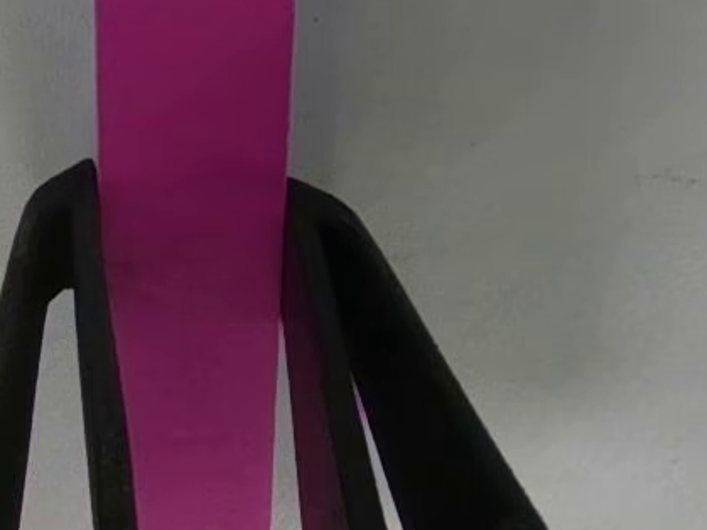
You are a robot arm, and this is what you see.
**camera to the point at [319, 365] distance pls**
~97 millimeters.

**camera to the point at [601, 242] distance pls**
~138 millimeters.

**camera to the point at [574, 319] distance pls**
~141 millimeters.

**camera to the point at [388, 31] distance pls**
~123 millimeters.

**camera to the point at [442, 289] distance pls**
~136 millimeters.

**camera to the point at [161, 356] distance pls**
~114 millimeters.

